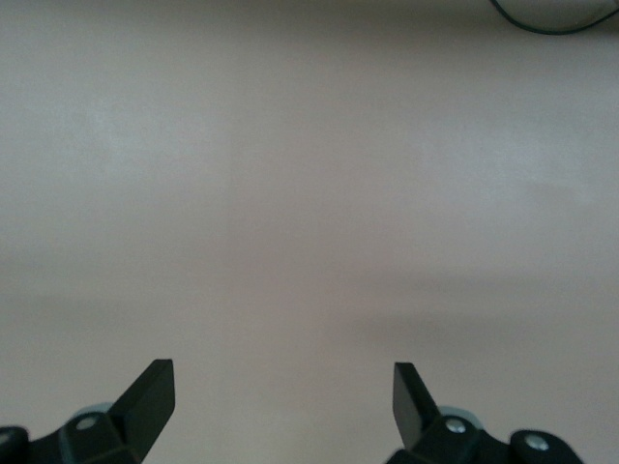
the spot at pixel <515, 158> observed depth ... 590 millimetres
the spot at pixel <148, 74> z-depth ... 542 millimetres
straight-line distance the spot at pixel <221, 98> to the spot at pixel <148, 74> ... 109 millimetres
the spot at pixel <567, 173> depth (from camera) ... 597 millimetres
the spot at pixel <356, 304> camera range ... 602 millimetres
